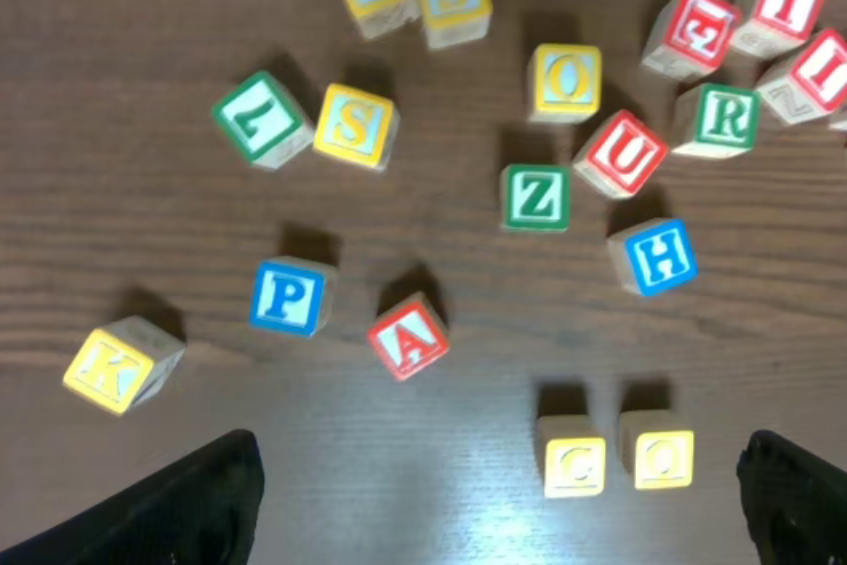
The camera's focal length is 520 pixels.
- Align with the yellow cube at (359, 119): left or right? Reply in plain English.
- Left.
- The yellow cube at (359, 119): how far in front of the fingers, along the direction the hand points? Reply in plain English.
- Roughly 168 millimetres ahead of the tips.
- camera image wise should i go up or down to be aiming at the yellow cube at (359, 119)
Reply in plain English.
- Shift up.
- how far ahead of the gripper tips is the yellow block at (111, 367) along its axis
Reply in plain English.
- The yellow block at (111, 367): 121 millimetres.
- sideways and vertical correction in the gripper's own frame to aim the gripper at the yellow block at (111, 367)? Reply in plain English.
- You'd move 174 millimetres to the left and 67 millimetres down.
